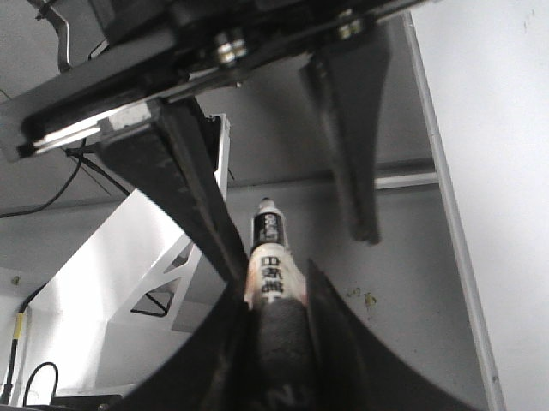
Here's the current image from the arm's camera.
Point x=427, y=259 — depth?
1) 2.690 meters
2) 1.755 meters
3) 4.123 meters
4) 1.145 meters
4
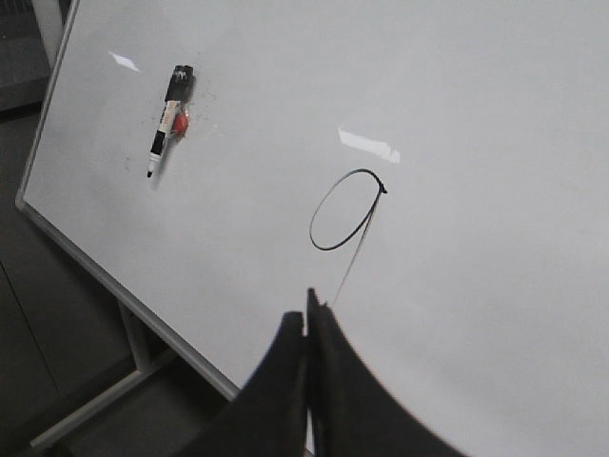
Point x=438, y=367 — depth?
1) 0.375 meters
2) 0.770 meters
1
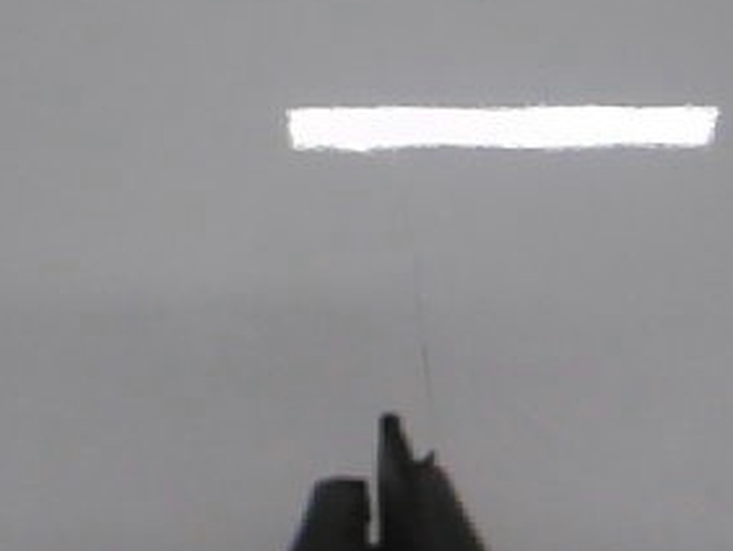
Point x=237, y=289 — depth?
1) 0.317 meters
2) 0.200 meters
1
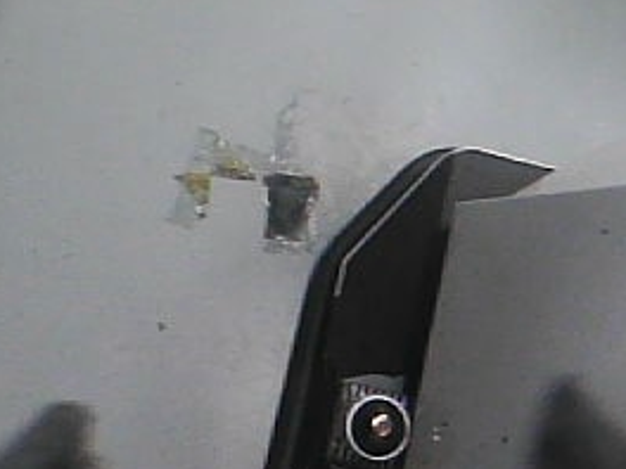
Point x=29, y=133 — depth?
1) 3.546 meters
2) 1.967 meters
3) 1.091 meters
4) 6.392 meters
3
